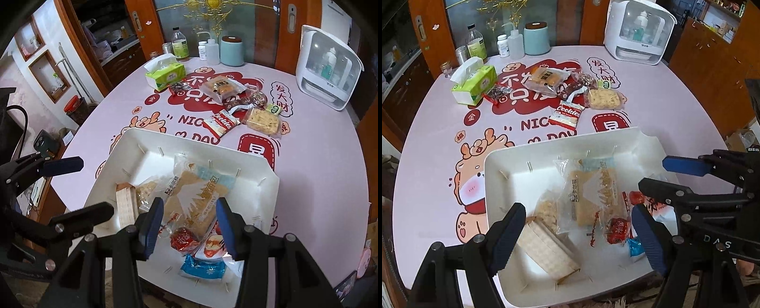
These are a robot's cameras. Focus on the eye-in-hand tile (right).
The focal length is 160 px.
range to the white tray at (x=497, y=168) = 280 mm.
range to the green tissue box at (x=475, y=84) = 386 mm.
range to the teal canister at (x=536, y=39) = 523 mm.
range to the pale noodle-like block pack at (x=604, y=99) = 421 mm.
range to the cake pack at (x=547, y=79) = 430 mm.
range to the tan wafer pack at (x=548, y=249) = 222 mm.
